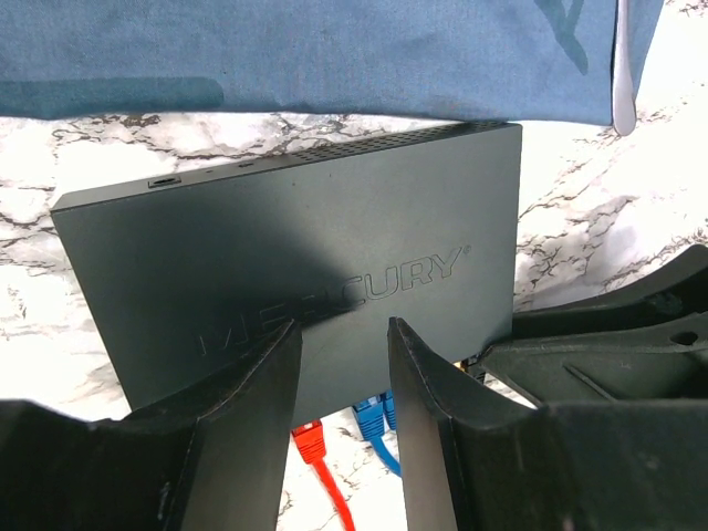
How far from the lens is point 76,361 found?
14.8cm

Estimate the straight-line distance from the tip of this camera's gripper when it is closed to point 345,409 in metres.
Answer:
0.077

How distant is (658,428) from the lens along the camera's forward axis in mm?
32

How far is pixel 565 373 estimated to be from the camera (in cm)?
19.0

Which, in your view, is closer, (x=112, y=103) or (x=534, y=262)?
(x=112, y=103)

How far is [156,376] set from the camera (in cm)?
13.5

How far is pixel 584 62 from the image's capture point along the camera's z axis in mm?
186

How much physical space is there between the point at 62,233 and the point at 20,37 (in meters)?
0.049

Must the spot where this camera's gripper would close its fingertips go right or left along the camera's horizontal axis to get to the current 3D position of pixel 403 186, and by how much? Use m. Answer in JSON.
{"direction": "right", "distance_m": 0.022}

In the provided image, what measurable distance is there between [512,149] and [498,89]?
0.076ft

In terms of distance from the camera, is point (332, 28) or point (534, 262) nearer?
point (332, 28)

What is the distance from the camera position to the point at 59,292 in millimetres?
139

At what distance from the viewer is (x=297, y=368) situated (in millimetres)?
146

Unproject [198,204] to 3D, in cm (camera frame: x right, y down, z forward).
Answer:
(-4.5, -1.9, 12.4)

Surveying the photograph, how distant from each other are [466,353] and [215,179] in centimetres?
13.0

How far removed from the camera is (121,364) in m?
0.129

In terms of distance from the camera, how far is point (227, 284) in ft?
0.444

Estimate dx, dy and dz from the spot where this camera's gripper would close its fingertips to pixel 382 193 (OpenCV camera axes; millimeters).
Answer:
(15, -45, -1)

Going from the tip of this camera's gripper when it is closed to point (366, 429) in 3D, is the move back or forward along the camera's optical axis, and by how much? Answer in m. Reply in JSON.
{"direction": "forward", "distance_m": 0.048}

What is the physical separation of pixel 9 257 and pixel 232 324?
0.070m

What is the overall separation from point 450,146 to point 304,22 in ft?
0.206

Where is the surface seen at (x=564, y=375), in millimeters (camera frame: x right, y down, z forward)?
(92, 46, 190)

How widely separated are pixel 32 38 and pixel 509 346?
0.197 meters

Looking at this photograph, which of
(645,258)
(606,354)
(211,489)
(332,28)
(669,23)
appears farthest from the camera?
(645,258)

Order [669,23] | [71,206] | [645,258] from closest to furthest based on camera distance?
[71,206] → [669,23] → [645,258]

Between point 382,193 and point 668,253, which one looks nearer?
point 382,193

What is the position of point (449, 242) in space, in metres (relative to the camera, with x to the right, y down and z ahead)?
(0.036, -0.011, 0.168)
